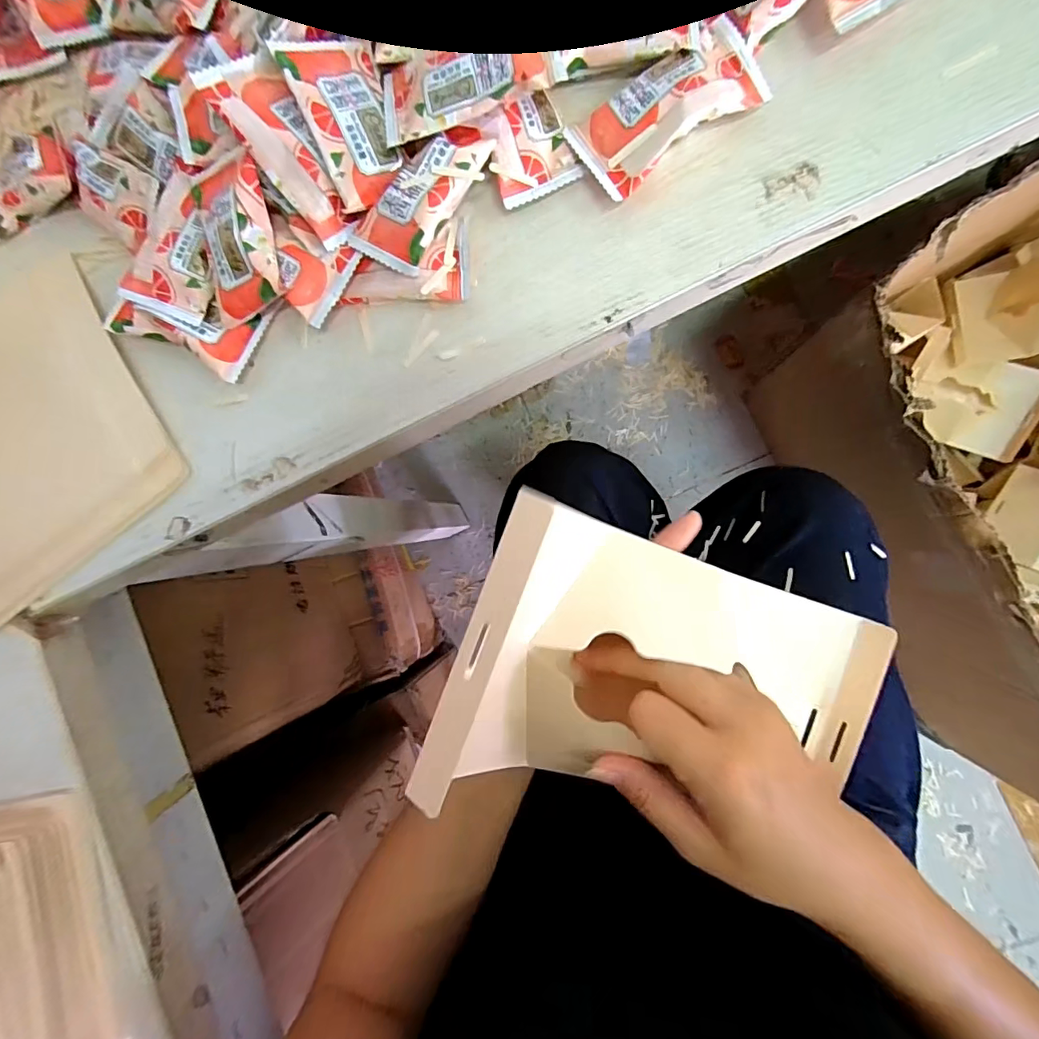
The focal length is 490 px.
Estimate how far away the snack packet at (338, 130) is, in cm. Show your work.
Endpoints: (284, 41), (365, 211)
Actual size ≈ 7.9 cm
Apparent size = sqrt((365 - 284)^2 + (211 - 41)^2) = 188 px
Distance = focal length * actual size / apparent size = 490 * 7.9 / 188 = 20.6 cm
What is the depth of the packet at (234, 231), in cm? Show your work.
Endpoints: (225, 160), (249, 320)
Actual size ≈ 7.1 cm
Apparent size = sqrt((249 - 225)^2 + (320 - 160)^2) = 162 px
Distance = focal length * actual size / apparent size = 490 * 7.1 / 162 = 21.5 cm
